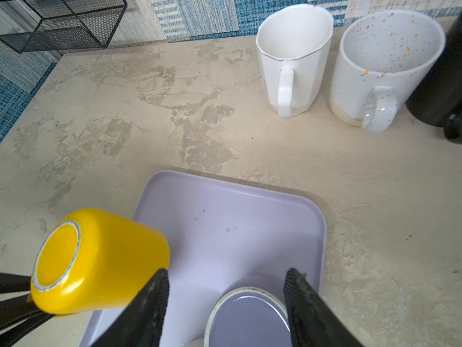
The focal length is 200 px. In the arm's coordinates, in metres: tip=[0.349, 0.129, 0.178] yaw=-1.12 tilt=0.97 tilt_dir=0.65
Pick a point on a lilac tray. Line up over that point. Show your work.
Lilac tray: at (236, 230)
Spot straight below the gripper: (261, 280)
Gap right in the image ~ -0.029 m
Gap up in the image ~ 0.055 m
Image right, in the arm's axes = (cos(yaw), sin(yaw)) = (cos(-1.12), sin(-1.12)) = (0.436, -0.900)
Image up, in the arm's axes = (-sin(yaw), cos(yaw)) = (0.900, 0.436)
Move = gap right * image right + gap up * image up = -0.029 * (0.436, -0.900) + 0.055 * (0.900, 0.436) = (0.037, 0.050) m
New position = tip + move = (0.349, 0.129) + (0.037, 0.050) = (0.386, 0.179) m
Distance to move = sqrt(0.037**2 + 0.050**2) = 0.062 m
Lined up to begin with (within 0.02 m)? 0.062 >= 0.02, so no
